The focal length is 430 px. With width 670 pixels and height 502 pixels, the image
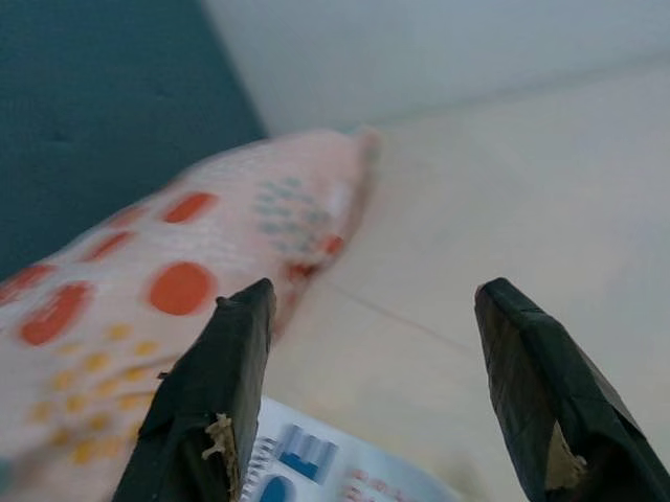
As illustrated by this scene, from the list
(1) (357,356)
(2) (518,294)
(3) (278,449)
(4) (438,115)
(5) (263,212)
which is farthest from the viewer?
(4) (438,115)

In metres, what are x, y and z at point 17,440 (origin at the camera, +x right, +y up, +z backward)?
(-0.219, -0.133, -0.296)

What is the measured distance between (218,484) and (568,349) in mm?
63

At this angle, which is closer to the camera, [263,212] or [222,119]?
[263,212]

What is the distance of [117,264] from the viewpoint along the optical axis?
0.409m

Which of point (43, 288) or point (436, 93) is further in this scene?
point (436, 93)

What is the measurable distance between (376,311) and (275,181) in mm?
198

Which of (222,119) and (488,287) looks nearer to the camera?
(488,287)

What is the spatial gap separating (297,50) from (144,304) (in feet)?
2.204

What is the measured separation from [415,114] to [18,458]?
2.552ft

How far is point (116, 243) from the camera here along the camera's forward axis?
44.9cm

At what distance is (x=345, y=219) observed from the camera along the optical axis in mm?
548

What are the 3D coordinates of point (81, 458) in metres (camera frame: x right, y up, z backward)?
(-0.175, -0.146, -0.295)

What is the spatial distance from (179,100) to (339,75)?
0.317 metres

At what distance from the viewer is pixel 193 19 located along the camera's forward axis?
85.8 centimetres

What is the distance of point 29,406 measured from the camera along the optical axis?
0.311 metres

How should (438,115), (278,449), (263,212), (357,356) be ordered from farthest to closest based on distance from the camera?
(438,115) → (263,212) → (357,356) → (278,449)

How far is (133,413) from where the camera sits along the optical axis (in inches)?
12.55

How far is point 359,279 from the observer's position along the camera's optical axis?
0.465m

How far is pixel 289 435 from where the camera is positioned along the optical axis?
0.286m

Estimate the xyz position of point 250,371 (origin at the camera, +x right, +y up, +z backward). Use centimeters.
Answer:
(-1.5, -2.3, -7.9)

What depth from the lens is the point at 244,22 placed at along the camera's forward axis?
87.3 cm

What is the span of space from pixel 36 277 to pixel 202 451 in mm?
495
